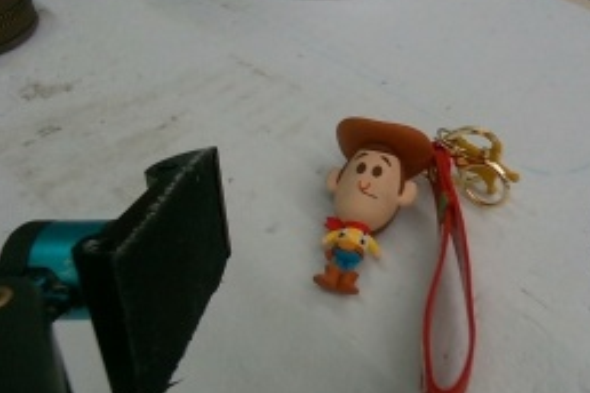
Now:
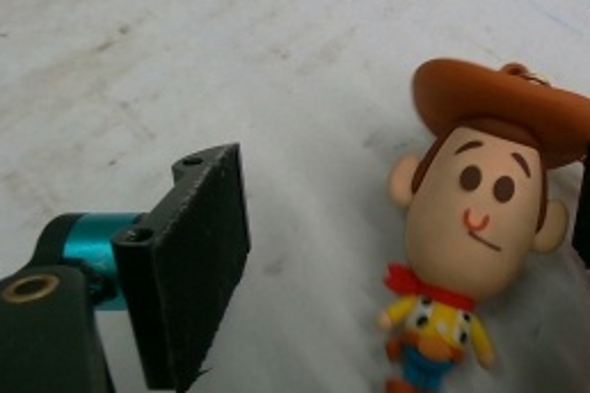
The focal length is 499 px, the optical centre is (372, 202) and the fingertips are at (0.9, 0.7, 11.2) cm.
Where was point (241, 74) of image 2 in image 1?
[244, 139]
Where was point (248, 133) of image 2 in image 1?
[250, 169]
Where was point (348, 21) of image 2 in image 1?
[304, 113]
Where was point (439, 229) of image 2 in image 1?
[347, 192]
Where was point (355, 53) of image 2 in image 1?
[309, 129]
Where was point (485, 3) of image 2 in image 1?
[382, 103]
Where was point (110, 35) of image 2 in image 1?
[166, 121]
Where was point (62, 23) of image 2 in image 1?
[137, 115]
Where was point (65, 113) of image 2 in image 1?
[143, 160]
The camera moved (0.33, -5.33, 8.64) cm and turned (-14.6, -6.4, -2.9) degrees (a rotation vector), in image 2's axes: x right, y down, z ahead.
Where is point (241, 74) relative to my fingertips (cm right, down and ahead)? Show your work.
Same point in image 1: (244, 139)
Lens distortion: small
Without the rotation = (244, 139) rotated by (14.6, 6.4, 2.9) degrees = (302, 0)
Parallax in y = 0 - 74 = -74 px
Pixels from centre = 0 - 202 = -202 px
Depth = (focal length · move down - pixels from centre · move ahead) / parallax = (499 · (-5.33) - (-202) · 8.64) / (-74) = (-2659.67 - (-1745.28)) / (-74) = -914.39 / (-74) = 12.4 cm
Right of the camera = (x - centre x) · depth / focal length = (241 - 372) · 12.4 / 499 = -3.3 cm
Down from the camera = (y - centre y) · depth / focal length = (74 - 202) · 12.4 / 499 = -3.2 cm
From the fingertips = (right, down, depth) - fingertips = (-3.3, -3.2, 12.4) - (0.9, 0.7, 11.2) = (-4.2, -3.9, 1.2) cm
Is that point where the fingertips would close? no
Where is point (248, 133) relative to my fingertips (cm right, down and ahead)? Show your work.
Same point in image 1: (250, 169)
Lens distortion: small
Without the rotation = (250, 169) rotated by (14.6, 6.4, 2.9) degrees = (308, 33)
Parallax in y = 33 - 133 = -100 px
Pixels from centre = 33 - 202 = -169 px
Depth = (focal length · move down - pixels from centre · move ahead) / parallax = (499 · (-5.33) - (-169) · 8.64) / (-100) = (-2659.67 - (-1460.16)) / (-100) = -1199.51 / (-100) = 12.0 cm
Right of the camera = (x - centre x) · depth / focal length = (248 - 372) · 12.0 / 499 = -3.0 cm
Down from the camera = (y - centre y) · depth / focal length = (133 - 202) · 12.0 / 499 = -1.7 cm
From the fingertips = (right, down, depth) - fingertips = (-3.0, -1.7, 12.0) - (0.9, 0.7, 11.2) = (-3.9, -2.4, 0.8) cm
Is that point where the fingertips would close? no
